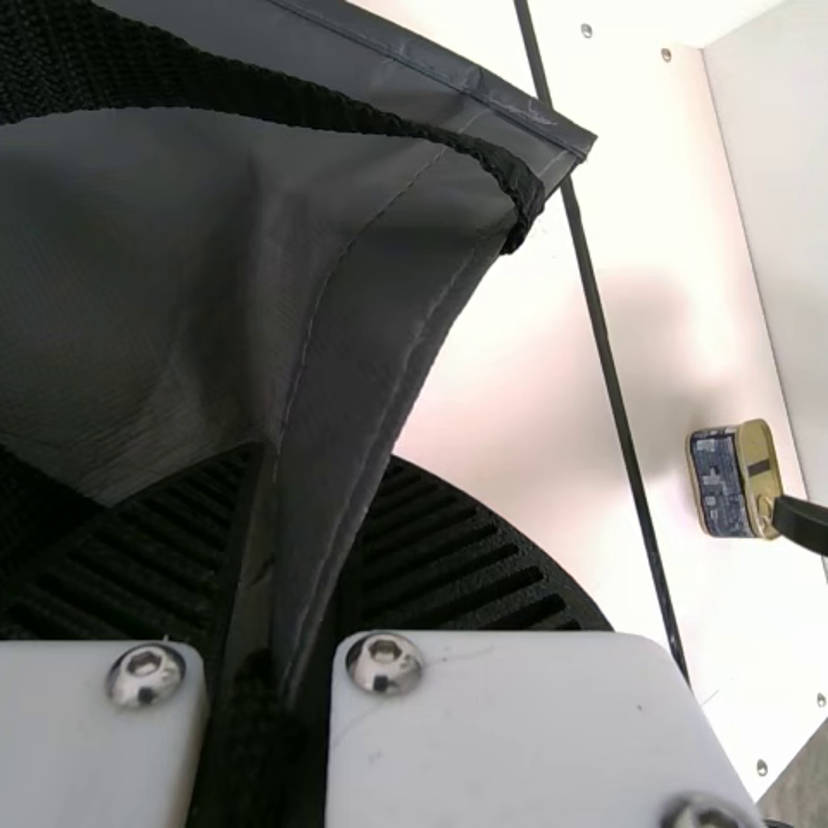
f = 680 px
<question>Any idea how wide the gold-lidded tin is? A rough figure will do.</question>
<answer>approx. 7 cm</answer>
